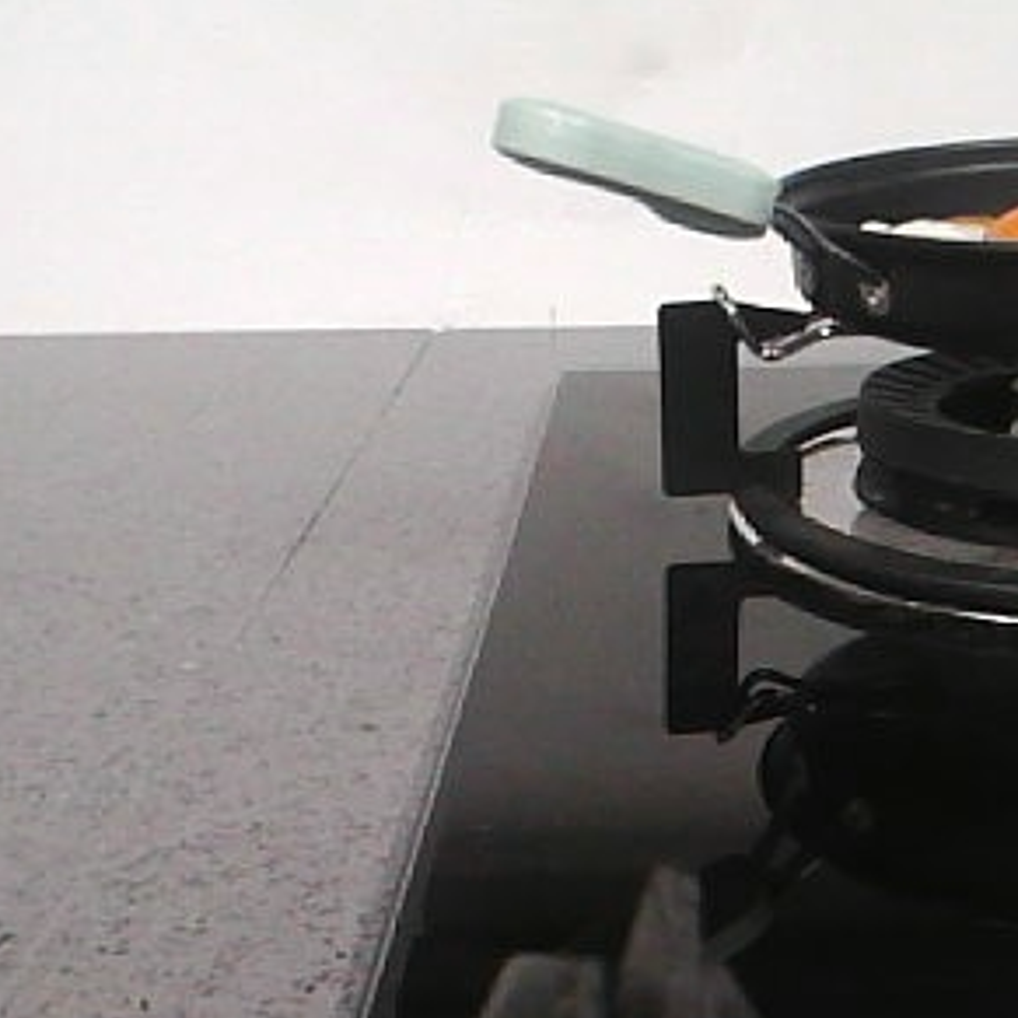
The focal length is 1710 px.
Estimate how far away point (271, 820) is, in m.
0.327
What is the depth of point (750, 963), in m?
0.272
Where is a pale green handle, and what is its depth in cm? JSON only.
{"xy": [627, 166], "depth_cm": 35.2}
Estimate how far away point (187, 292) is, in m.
0.713
